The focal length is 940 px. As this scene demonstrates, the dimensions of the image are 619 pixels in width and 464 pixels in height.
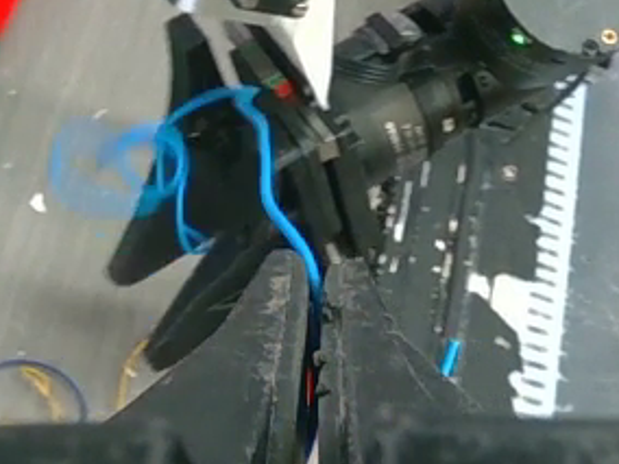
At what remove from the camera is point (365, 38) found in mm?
359

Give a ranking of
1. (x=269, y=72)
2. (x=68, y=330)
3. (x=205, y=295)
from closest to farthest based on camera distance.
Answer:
(x=269, y=72)
(x=205, y=295)
(x=68, y=330)

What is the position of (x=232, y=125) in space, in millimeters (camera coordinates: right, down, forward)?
(-30, -42, 369)

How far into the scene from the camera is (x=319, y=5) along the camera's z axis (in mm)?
297

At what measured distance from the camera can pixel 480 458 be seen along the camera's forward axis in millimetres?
34

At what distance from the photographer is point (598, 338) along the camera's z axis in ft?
2.005

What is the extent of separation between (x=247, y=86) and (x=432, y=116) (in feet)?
0.237

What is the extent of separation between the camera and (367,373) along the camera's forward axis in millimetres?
93

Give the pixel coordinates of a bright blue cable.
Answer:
[266,177]

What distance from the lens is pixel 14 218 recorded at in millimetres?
520

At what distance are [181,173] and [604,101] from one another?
39.6cm

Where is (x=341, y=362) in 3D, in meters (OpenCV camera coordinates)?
(0.003, 0.013, 0.098)

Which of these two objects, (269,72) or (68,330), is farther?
(68,330)

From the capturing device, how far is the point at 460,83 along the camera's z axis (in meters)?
0.360

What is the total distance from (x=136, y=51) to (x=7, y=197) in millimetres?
119

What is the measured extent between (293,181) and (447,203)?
0.304 metres

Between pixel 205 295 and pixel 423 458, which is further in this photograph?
pixel 205 295

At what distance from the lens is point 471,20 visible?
32.3 cm
